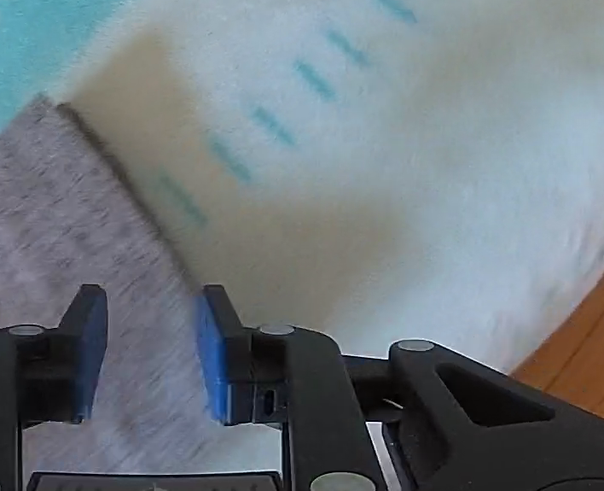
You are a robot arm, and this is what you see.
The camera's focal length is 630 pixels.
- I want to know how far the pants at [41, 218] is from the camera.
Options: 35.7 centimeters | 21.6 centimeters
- 21.6 centimeters
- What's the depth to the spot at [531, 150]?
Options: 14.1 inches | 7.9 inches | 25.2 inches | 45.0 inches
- 7.9 inches
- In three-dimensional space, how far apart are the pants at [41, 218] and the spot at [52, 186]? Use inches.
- 0.5 inches.
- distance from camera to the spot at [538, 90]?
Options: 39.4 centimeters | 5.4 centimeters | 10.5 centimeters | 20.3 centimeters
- 20.3 centimeters
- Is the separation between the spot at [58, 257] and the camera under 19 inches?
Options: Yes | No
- Yes
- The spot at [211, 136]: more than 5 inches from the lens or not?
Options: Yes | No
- Yes
